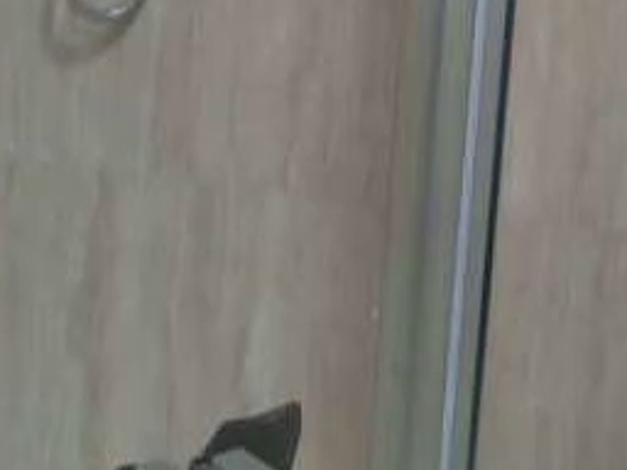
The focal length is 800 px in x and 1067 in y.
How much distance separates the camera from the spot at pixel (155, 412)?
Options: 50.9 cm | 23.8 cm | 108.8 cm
108.8 cm
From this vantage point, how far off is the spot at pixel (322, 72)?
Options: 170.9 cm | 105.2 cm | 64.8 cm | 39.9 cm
105.2 cm
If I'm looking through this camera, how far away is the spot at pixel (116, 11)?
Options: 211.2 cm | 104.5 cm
104.5 cm
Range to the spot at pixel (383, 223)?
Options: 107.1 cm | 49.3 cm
107.1 cm
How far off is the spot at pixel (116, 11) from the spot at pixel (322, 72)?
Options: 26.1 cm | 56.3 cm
26.1 cm
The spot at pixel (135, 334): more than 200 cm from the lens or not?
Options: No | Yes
No
